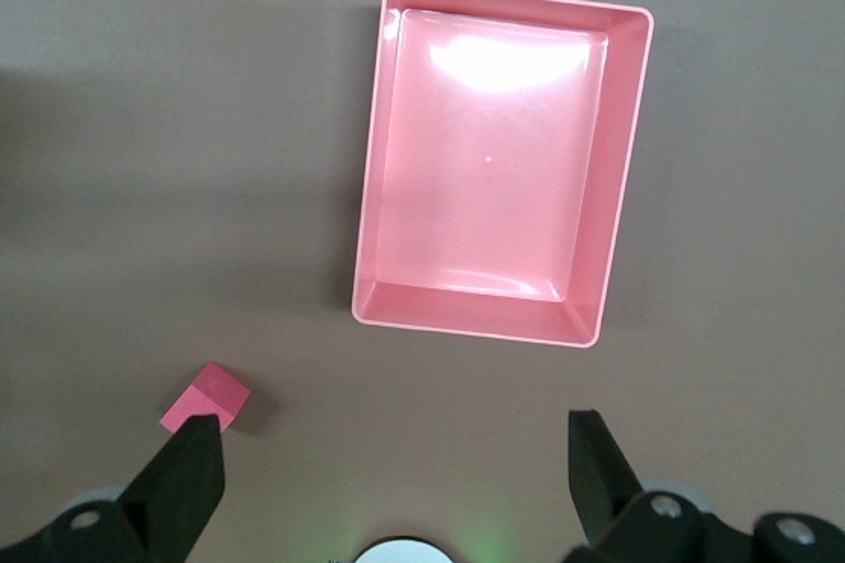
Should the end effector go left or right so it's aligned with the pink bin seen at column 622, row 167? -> right
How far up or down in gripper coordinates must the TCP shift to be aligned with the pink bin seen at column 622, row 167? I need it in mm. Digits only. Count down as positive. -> -51
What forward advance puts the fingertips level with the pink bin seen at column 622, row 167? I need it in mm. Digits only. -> 384
